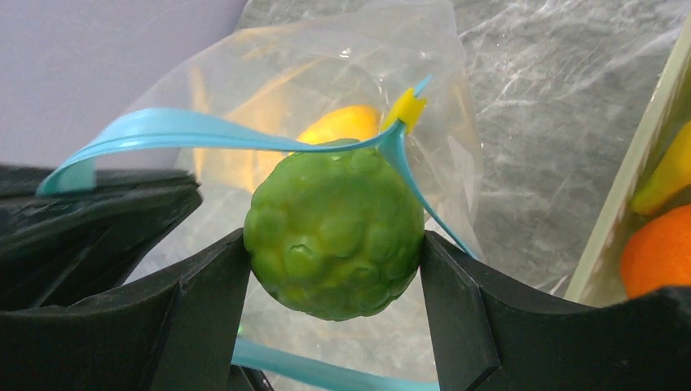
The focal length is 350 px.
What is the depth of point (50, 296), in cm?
10.6
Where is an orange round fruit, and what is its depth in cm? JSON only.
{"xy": [656, 256], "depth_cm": 16.4}
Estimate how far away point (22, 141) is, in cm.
43.7
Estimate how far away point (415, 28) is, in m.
0.325
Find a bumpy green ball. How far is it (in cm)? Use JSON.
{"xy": [334, 221], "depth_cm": 11.2}
